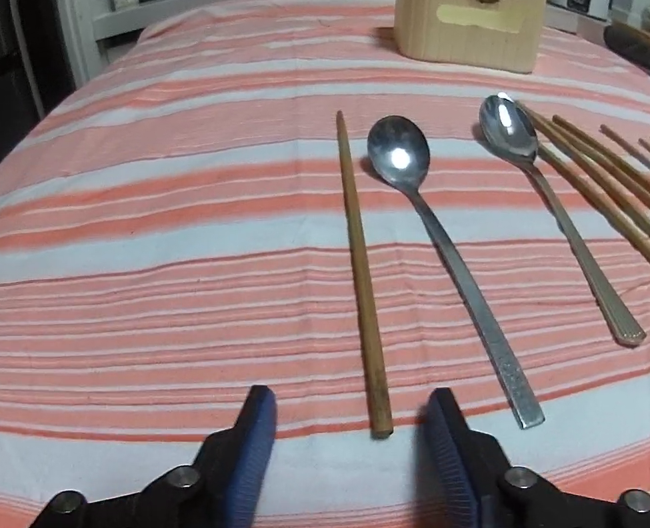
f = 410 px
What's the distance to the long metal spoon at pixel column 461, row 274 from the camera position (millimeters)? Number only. 163
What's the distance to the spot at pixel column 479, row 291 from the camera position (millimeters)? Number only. 155
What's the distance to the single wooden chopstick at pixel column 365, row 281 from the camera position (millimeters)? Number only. 161
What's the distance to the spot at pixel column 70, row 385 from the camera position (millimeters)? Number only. 128
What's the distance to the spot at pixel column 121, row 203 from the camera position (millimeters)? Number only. 213
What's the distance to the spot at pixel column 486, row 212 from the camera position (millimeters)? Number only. 195
